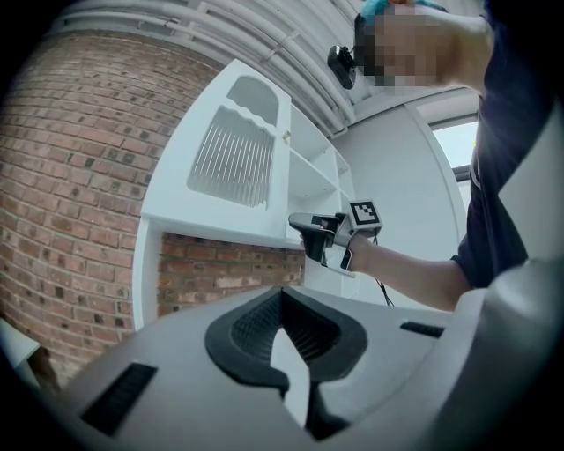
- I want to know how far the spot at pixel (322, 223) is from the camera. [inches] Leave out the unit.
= 10.4
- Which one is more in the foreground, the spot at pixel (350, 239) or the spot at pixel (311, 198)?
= spot at pixel (350, 239)
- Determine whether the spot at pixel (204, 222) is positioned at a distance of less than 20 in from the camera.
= Yep.
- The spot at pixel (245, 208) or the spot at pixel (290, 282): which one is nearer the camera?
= spot at pixel (245, 208)
